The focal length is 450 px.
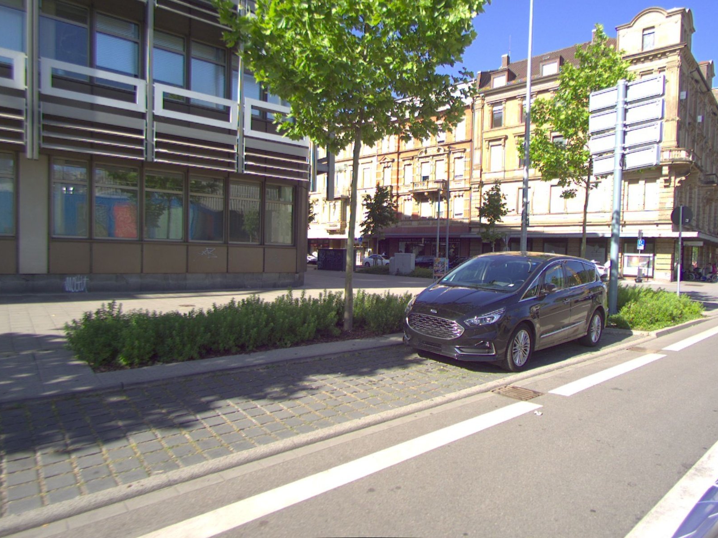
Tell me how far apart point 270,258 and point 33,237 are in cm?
652

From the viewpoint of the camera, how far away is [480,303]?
6055 millimetres

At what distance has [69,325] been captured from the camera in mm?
5919

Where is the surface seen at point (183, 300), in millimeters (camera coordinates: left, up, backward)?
(4432, -762, -11393)

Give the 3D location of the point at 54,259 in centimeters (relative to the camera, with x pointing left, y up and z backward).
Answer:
(798, 24, -1188)

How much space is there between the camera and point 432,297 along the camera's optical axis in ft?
21.8

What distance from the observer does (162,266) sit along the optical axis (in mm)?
13434

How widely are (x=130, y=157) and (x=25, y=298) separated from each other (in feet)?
13.5

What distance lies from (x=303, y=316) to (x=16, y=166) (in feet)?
30.6

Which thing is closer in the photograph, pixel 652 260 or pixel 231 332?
pixel 231 332

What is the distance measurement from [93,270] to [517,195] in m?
34.9

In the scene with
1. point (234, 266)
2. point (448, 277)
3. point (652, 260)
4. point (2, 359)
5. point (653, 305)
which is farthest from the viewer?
point (652, 260)

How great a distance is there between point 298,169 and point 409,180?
34.1 metres

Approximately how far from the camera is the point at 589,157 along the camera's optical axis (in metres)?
13.7

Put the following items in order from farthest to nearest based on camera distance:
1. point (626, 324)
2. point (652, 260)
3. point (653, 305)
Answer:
point (652, 260), point (653, 305), point (626, 324)

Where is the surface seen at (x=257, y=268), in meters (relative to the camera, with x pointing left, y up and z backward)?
(3.42, 0.03, -15.07)

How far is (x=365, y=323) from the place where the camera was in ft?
29.0

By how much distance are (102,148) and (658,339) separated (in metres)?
14.3

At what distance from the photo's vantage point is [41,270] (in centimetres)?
1175

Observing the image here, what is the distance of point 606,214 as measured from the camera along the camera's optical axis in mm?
34389

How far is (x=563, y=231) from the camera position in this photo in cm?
3471

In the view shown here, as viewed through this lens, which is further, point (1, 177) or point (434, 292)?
point (1, 177)

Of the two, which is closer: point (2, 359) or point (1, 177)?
point (2, 359)
